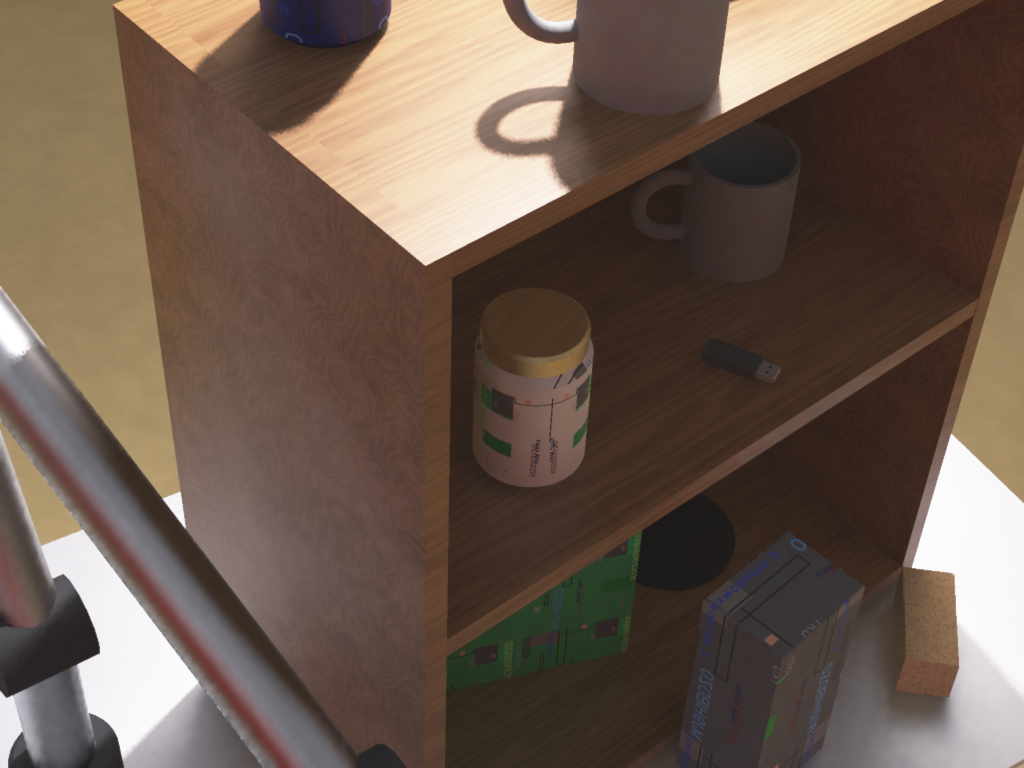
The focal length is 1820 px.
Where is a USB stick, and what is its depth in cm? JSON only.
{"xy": [739, 361], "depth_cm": 110.0}
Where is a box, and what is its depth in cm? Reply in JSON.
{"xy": [925, 632], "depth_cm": 127.9}
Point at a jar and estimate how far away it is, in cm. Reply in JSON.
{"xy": [532, 387], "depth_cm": 97.2}
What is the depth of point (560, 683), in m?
1.264
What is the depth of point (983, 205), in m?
1.124
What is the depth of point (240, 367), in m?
0.971
